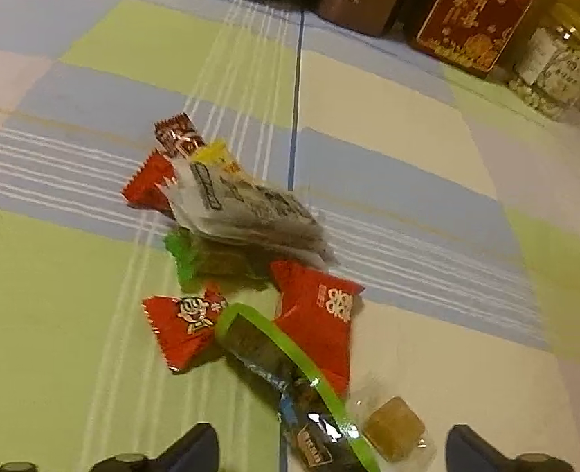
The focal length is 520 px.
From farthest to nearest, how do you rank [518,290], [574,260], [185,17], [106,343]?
[185,17] → [574,260] → [518,290] → [106,343]

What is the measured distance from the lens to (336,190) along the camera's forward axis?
331 millimetres

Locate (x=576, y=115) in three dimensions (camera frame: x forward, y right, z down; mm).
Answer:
(694, 431, -199)

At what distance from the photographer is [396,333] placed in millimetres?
258

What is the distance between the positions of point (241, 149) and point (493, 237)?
18.8cm

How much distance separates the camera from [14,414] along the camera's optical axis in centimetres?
16.4

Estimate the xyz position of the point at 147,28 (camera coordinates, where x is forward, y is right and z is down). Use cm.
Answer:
(40.4, -12.2, -17.8)

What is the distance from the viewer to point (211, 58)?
40.2 cm

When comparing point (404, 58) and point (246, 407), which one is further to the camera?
point (404, 58)

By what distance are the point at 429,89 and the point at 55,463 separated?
1.586 ft

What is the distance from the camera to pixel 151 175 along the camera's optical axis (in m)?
0.262

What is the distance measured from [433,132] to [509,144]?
0.109 meters

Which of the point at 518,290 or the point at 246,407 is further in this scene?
the point at 518,290

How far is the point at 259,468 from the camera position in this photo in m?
0.185

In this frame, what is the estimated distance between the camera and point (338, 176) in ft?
1.119

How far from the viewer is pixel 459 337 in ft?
0.890

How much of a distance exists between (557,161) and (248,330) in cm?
47.2

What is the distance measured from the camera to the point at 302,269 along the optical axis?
23.4 centimetres

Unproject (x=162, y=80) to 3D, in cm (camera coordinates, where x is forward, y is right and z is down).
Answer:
(35.5, -9.2, -11.3)

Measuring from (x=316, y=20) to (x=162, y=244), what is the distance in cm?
39.6

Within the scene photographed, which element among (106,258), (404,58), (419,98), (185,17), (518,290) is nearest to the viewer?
(106,258)

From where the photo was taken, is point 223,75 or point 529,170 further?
point 529,170

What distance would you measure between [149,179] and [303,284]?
0.324ft
